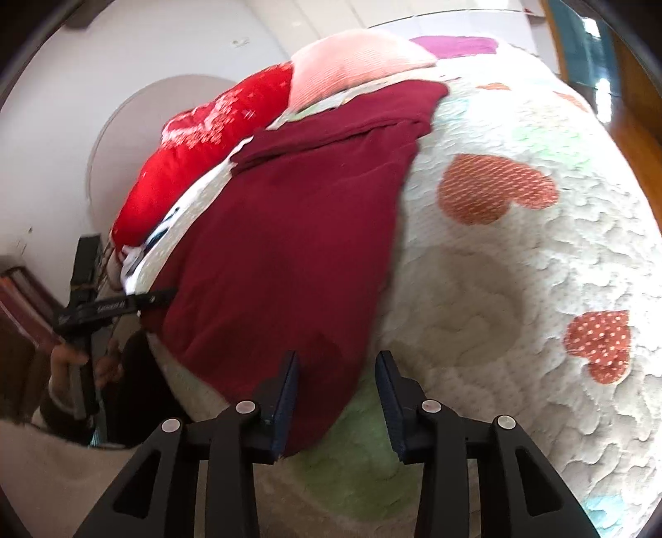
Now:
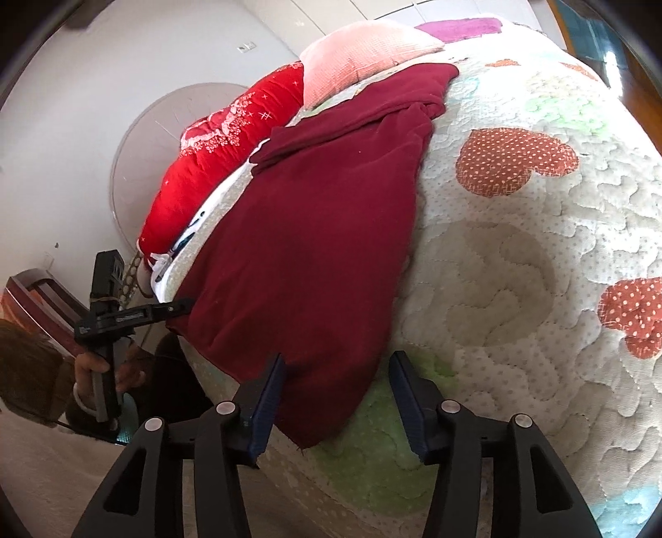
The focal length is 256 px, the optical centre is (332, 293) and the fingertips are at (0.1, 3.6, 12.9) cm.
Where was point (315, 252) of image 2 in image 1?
[293, 267]
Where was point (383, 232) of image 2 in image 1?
[363, 252]
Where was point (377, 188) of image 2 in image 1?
[359, 207]
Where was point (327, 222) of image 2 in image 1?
[307, 237]
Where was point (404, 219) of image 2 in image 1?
[384, 239]
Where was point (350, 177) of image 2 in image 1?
[332, 190]
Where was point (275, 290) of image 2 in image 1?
[252, 302]
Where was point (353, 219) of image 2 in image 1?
[333, 236]
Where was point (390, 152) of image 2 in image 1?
[374, 168]
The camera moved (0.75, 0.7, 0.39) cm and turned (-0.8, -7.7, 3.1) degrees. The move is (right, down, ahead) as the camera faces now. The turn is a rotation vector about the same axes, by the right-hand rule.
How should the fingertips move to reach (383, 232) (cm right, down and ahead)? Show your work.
Match in image 1: (363, 252)
Lens distortion: too large to triangulate
Depth by eye ≈ 14.7 cm
Right of the camera ≈ 3.1 cm
Down from the camera ≈ -3.7 cm
Offset = (right, down, depth) - fingertips = (3.1, -3.7, 14.7) - (0.1, 3.6, 12.9) = (3.0, -7.3, 1.8) cm
Between the fingers? no
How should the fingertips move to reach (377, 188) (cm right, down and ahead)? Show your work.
Match in image 1: (359, 207)
Lens distortion: too large to triangulate
Depth by eye ≈ 17.0 cm
Right of the camera ≈ 3.3 cm
Down from the camera ≈ -7.5 cm
Offset = (right, down, depth) - fingertips = (3.3, -7.5, 17.0) - (0.1, 3.6, 12.9) = (3.2, -11.1, 4.1) cm
Between the fingers? no
